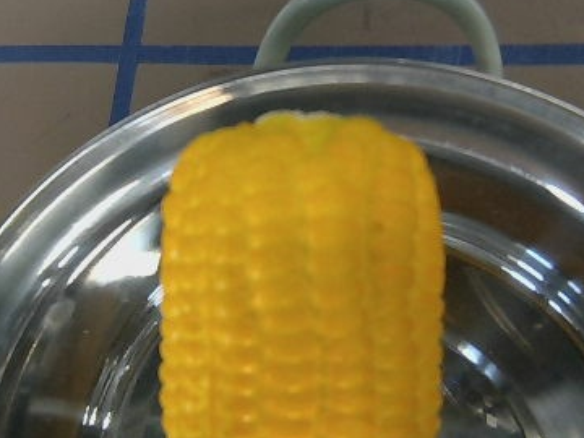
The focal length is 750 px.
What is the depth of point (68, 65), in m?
0.386
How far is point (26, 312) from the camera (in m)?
0.229
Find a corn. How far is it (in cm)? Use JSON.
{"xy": [302, 261], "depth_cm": 11.9}
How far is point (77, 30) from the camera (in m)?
0.390
